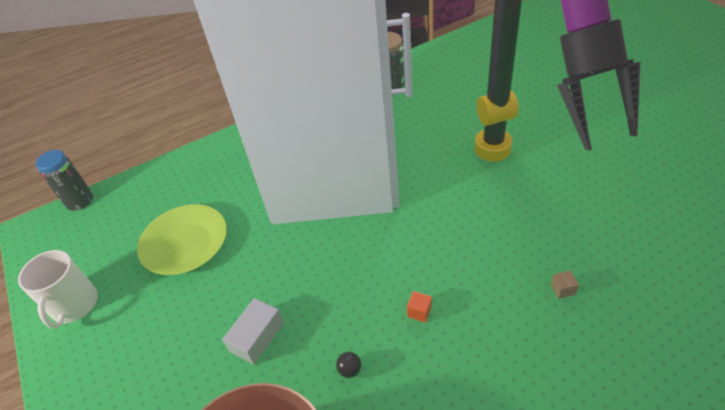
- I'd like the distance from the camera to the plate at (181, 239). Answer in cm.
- In camera coordinates, the plate at (181, 239) has a depth of 106.1 cm.
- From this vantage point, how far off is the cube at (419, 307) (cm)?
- From the viewpoint of this photo, the cube at (419, 307) is 87.6 cm away.
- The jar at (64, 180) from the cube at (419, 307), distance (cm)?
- The straight-line distance between the jar at (64, 180) and the cube at (419, 307) is 75.4 cm.
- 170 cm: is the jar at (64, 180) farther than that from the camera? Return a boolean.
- false
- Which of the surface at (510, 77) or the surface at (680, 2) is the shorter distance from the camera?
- Comparing the surface at (510, 77) with the surface at (680, 2), the nearer to the camera is the surface at (510, 77).
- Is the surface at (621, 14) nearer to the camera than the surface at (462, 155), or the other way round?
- Between the surface at (621, 14) and the surface at (462, 155), the nearer to the camera turns out to be the surface at (462, 155).
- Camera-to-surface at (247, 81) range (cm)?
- In this image, the depth of the surface at (247, 81) is roughly 82.2 cm.
